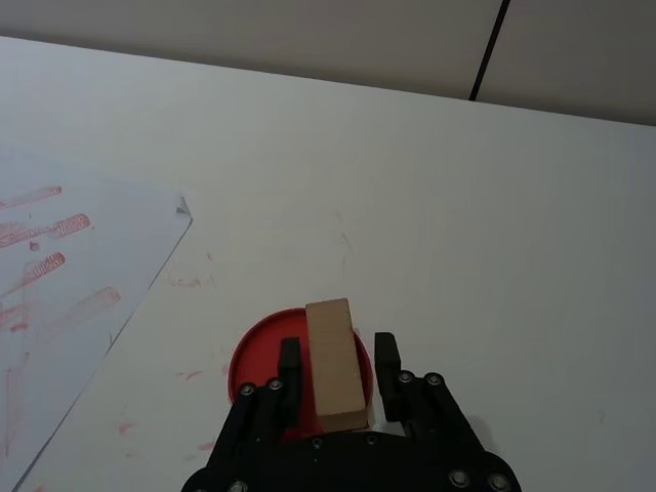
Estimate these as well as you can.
**What distance is pixel x=337, y=164 from the camera at, in metres? A rough figure will do. Digits only.**
0.27

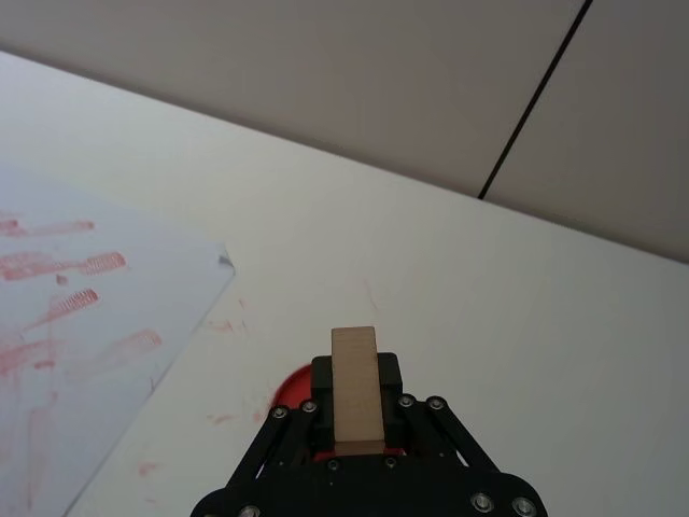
**What distance is pixel x=50, y=213 from the camera at, in metres? A rough figure will do. Digits only.**
0.24

